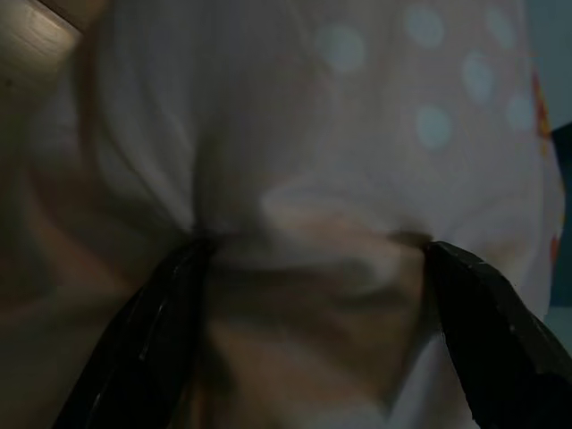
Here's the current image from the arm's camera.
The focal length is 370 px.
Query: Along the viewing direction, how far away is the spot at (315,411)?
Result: 3.3 in.
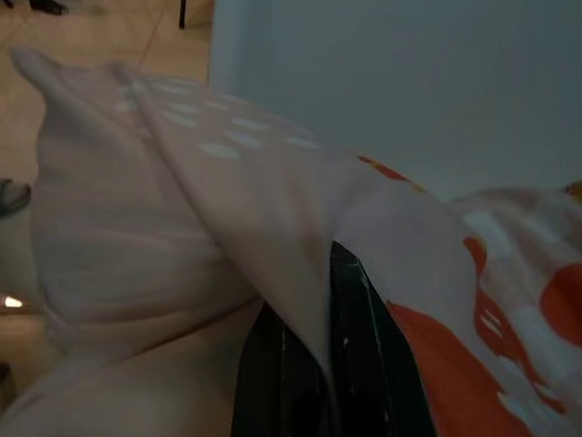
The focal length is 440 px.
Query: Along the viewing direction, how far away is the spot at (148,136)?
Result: 5.0 in.
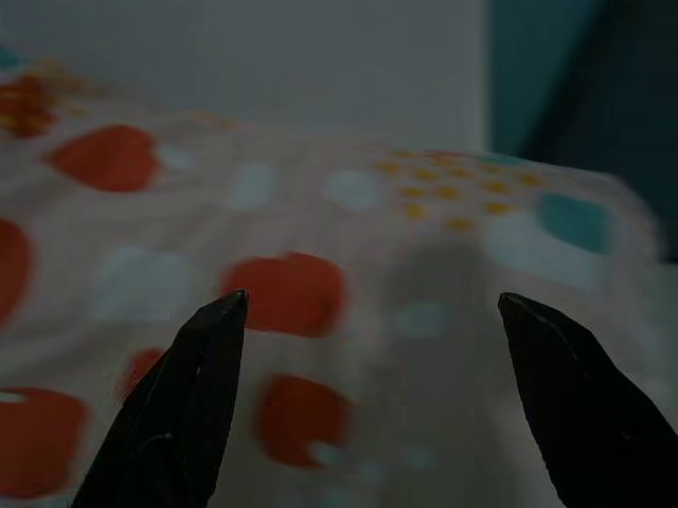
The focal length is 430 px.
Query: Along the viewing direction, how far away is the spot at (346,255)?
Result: 10.1 in.
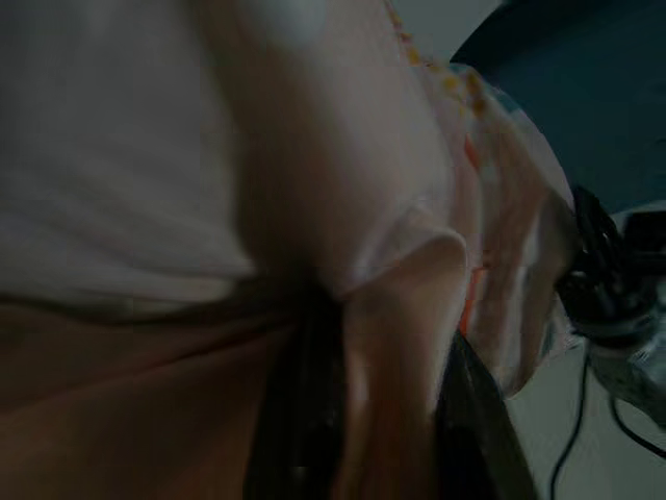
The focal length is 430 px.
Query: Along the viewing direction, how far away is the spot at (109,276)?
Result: 3.3 in.
